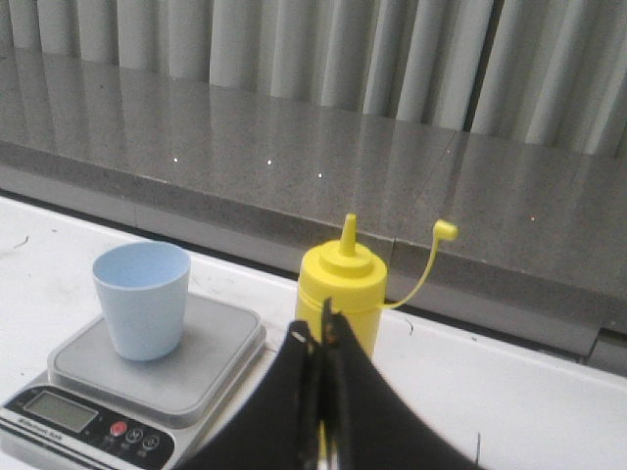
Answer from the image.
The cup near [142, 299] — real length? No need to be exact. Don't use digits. ten centimetres
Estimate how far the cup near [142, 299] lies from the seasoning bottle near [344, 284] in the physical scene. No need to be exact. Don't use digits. sixteen centimetres
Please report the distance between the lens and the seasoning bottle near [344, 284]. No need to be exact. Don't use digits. thirty-two centimetres
